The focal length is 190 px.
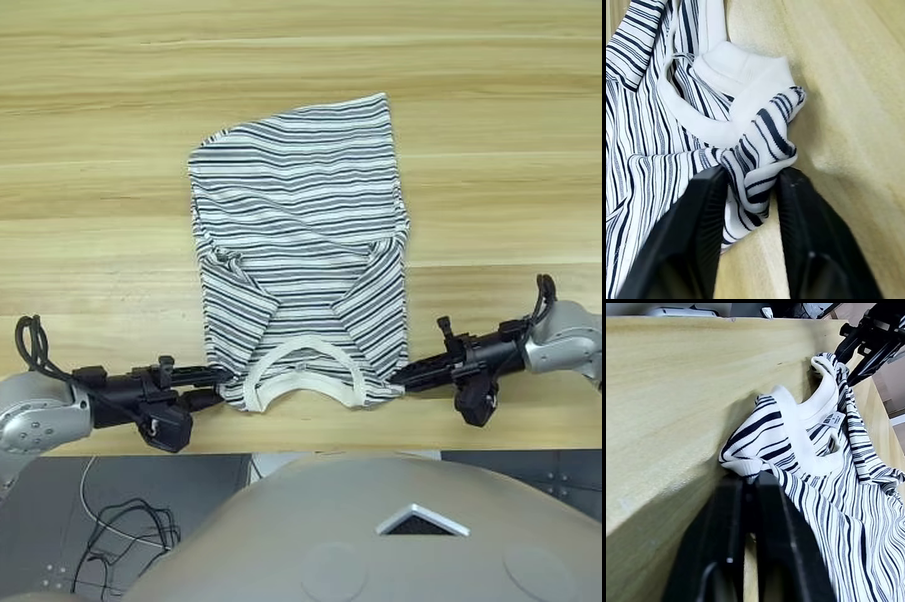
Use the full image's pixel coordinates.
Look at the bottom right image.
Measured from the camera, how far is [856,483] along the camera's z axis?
211mm

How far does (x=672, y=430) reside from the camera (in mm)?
72

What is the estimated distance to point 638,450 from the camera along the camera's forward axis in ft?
0.199

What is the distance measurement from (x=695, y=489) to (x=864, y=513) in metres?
0.192

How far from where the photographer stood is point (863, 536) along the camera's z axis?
0.514ft

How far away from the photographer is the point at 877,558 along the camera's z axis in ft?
0.545

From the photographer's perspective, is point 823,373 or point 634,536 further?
point 823,373

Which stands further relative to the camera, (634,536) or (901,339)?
(901,339)

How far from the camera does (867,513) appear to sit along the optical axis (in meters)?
0.200

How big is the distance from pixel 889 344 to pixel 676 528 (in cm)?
28.8

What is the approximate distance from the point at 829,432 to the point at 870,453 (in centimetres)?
8.8

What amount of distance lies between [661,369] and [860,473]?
8.32 inches

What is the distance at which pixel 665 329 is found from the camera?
8.7cm

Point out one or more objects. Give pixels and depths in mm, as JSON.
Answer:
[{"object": "fabric", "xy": [753, 443], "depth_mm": 95}]

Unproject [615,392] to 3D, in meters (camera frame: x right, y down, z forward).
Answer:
(-0.045, -0.019, 0.062)

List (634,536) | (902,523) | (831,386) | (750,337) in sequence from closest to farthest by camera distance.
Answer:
(634,536) < (750,337) < (831,386) < (902,523)

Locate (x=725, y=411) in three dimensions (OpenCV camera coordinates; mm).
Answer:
(-15, -20, 96)

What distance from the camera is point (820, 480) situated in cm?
14.7
